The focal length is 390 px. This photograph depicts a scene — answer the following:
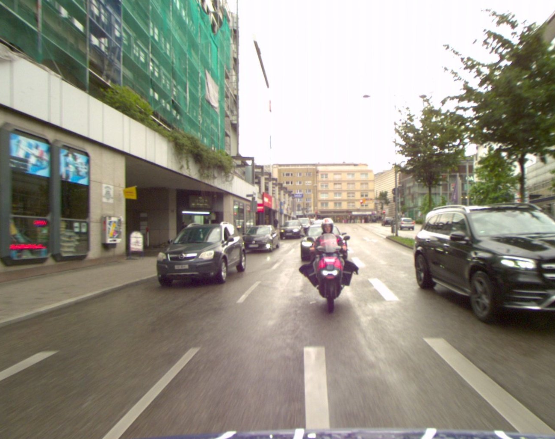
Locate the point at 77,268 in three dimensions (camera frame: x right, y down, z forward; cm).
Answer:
(-685, 170, 1387)

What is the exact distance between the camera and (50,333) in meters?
6.82

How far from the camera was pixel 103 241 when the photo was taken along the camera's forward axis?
1507 centimetres

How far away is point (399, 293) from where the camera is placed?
8806 mm

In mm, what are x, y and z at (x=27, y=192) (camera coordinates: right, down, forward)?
(-7543, -794, 12382)

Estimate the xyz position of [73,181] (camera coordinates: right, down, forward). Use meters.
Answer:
(-6.76, -1.25, 13.54)

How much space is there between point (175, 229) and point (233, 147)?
20.9 meters

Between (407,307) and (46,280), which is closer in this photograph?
(407,307)

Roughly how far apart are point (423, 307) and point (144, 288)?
26.1 feet

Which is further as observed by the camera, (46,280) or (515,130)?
(46,280)

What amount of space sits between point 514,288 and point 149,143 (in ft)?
55.2

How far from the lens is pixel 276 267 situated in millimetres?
14890

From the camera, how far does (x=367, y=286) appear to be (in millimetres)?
9954

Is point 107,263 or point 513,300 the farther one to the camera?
point 107,263

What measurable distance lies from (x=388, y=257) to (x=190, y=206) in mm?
17321

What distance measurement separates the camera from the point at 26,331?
7.02m

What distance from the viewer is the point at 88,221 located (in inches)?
560

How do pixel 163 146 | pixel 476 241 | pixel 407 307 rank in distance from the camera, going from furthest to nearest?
pixel 163 146 > pixel 407 307 > pixel 476 241

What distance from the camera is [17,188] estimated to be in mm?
11364

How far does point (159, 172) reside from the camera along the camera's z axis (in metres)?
21.6

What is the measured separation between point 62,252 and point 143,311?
6232mm

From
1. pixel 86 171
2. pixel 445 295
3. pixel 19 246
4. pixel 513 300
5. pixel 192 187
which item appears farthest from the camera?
pixel 192 187

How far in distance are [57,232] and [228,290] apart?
6.18m
